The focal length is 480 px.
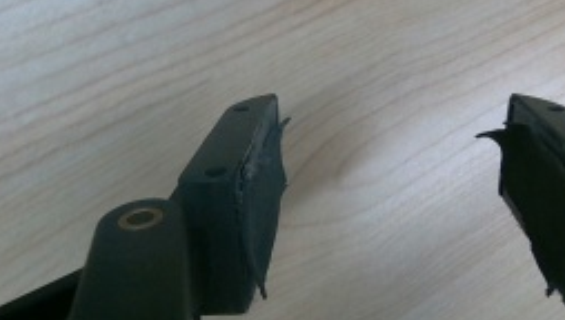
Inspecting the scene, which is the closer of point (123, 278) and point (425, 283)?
point (123, 278)

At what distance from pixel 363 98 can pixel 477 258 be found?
64mm

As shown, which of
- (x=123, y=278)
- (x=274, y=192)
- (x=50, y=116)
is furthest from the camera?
(x=50, y=116)

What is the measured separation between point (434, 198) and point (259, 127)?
77 mm

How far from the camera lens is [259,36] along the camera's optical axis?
0.463ft

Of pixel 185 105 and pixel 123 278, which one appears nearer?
pixel 123 278

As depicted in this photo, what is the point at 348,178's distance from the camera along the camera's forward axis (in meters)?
0.146

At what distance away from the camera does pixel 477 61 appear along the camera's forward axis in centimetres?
14.7

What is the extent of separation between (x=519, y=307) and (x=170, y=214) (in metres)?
0.129

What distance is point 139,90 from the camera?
0.456ft

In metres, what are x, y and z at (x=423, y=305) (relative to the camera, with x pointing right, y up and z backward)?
(0.045, -0.046, -0.150)

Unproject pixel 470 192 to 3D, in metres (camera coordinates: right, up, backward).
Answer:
(0.061, -0.011, -0.150)

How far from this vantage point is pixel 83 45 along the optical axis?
0.450 feet

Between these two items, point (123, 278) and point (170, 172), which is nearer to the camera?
point (123, 278)

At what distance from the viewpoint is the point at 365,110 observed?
0.476 ft

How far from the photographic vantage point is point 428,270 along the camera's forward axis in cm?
15.0

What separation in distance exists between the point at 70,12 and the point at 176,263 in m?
0.096

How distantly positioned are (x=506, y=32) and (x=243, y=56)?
0.278 feet

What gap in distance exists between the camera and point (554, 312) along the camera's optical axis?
0.154m

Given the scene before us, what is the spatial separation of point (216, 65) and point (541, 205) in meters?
0.094

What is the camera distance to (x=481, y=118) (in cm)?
14.8

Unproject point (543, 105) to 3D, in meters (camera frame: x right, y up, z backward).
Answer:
(0.055, 0.011, -0.095)

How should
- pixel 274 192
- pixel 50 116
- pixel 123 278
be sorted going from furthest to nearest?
pixel 50 116
pixel 274 192
pixel 123 278
